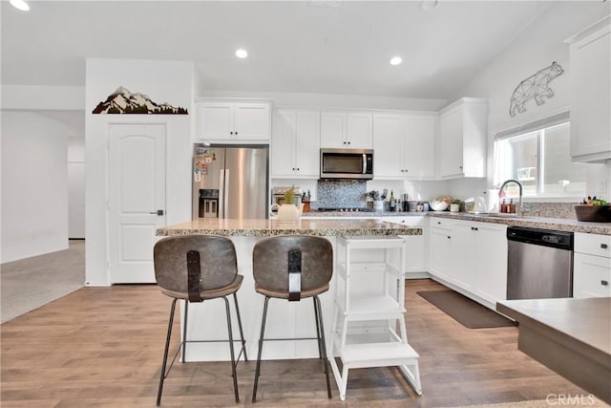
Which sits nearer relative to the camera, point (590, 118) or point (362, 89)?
point (590, 118)

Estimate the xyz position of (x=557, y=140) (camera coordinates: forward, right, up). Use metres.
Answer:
(3.11, 2.65, 0.66)

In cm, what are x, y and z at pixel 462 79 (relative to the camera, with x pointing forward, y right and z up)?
(433, 230, 182)

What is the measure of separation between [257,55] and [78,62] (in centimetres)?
229

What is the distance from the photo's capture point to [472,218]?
3.15 m

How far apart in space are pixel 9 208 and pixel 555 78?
26.0ft

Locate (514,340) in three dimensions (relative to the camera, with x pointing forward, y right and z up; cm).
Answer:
(233, 165, -108)

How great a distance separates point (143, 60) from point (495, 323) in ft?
16.0

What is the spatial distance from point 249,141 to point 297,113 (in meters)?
0.83

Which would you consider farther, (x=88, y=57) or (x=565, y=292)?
(x=88, y=57)

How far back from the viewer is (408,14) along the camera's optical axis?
321 cm

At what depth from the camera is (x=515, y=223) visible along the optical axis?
2588mm

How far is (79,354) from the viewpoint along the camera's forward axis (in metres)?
2.12

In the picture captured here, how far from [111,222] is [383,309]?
362 cm

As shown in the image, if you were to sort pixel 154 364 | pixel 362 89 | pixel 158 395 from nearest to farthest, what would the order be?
pixel 158 395, pixel 154 364, pixel 362 89

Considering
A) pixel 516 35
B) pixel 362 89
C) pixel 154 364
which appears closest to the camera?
pixel 154 364

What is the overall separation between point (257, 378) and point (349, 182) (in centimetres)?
341

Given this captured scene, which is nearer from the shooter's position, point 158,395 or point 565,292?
point 158,395

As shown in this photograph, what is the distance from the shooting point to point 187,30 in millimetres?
3381

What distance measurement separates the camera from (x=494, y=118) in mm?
3840

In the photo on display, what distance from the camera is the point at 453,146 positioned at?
162 inches

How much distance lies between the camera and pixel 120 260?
3795 mm

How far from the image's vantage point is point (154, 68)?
3791mm
